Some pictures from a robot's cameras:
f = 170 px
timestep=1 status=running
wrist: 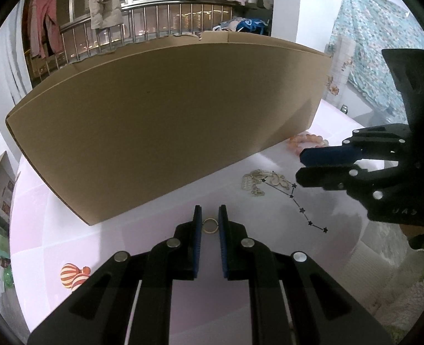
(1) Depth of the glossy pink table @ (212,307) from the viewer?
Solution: 3.4 inches
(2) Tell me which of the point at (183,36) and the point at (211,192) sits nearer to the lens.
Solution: The point at (211,192)
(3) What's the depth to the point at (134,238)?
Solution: 4.5 inches
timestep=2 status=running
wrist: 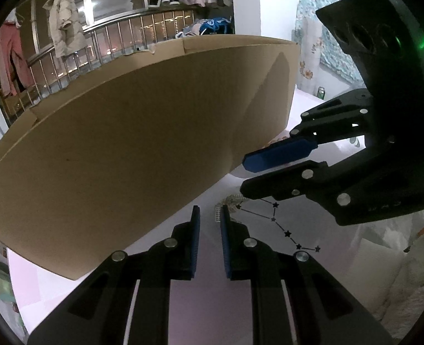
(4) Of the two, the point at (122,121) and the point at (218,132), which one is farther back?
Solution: The point at (218,132)
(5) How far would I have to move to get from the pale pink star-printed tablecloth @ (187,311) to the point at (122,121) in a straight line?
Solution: 4.6 inches
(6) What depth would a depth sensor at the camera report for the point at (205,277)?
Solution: 4.0 inches
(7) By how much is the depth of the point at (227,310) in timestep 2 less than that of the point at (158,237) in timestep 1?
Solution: 1.3 inches
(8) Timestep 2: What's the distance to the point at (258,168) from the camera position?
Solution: 5.3 inches
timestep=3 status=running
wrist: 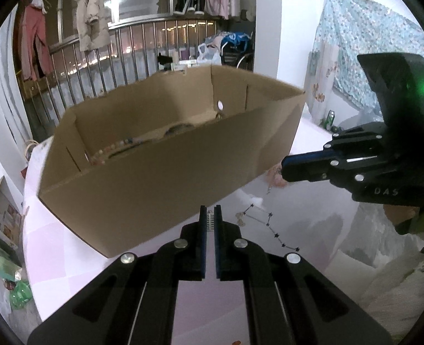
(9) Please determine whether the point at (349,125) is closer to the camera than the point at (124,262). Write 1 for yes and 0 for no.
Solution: 0
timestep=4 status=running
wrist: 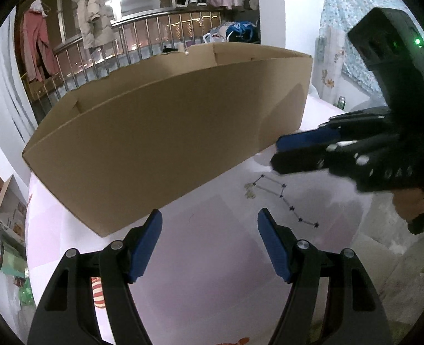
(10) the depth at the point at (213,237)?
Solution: 5.3 inches
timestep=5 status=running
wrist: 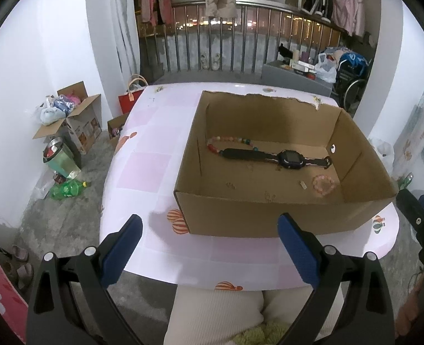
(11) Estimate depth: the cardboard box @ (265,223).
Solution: 7.2 inches
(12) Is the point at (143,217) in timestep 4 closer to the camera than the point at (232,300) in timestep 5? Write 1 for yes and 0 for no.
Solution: 1
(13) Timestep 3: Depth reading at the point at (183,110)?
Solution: 13.4 inches
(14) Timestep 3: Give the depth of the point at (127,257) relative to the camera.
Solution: 2.5 inches
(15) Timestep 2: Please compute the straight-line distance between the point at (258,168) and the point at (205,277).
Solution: 3.6 inches
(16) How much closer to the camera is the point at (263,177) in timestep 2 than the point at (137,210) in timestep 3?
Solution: 0.9 inches
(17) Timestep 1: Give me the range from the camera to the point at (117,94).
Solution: 2.6 inches
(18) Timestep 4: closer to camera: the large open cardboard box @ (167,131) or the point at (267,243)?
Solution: The point at (267,243)
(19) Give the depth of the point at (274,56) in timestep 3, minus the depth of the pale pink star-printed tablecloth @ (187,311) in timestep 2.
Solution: 38.5 inches
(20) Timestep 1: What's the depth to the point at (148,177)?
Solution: 4.6 inches
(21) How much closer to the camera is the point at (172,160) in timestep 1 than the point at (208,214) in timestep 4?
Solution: 1.3 inches
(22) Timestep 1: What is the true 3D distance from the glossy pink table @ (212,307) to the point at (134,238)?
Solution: 3.0 inches
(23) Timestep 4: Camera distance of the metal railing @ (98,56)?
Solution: 53.6 inches
